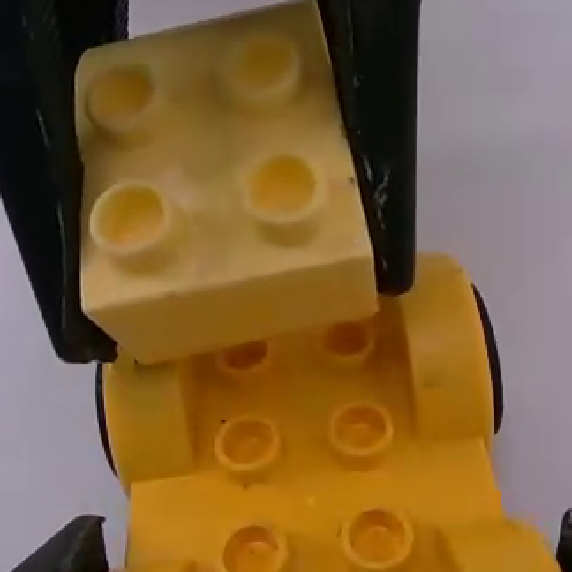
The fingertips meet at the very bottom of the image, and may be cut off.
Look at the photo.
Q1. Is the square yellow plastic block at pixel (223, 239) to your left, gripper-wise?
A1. Yes.

